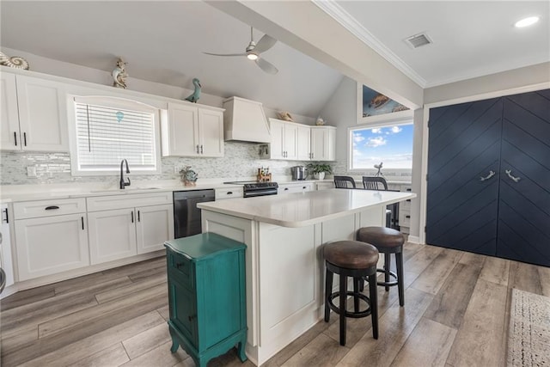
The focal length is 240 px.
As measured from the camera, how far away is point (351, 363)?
1498 millimetres

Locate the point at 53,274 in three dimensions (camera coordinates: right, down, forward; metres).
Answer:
(-2.38, 0.98, 2.57)

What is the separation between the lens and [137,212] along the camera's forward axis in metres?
3.07

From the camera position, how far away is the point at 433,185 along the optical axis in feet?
12.1

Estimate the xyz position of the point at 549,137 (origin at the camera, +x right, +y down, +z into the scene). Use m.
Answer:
(3.23, -0.54, 2.81)

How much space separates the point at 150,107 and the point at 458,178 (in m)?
4.63

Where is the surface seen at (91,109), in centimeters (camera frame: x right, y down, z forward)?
(-243, -98, 316)

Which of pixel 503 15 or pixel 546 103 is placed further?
pixel 546 103

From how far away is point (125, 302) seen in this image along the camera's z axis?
86.9 inches

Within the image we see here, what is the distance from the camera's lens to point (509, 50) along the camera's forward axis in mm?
2697

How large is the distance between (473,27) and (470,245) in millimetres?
2787

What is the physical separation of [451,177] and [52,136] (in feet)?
17.1

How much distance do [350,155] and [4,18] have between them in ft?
19.0

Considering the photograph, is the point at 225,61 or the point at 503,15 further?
the point at 225,61

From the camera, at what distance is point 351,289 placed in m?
2.29

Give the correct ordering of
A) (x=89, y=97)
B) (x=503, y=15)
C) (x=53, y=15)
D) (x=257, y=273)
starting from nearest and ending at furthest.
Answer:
(x=257, y=273), (x=503, y=15), (x=53, y=15), (x=89, y=97)

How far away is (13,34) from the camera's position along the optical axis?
2.58 metres

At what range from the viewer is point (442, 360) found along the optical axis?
1517mm

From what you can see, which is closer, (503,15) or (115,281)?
(503,15)

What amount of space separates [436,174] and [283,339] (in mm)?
3350

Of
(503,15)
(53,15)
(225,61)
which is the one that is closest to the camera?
(503,15)

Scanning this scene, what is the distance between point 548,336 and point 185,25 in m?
4.66

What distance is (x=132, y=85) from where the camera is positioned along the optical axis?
352cm
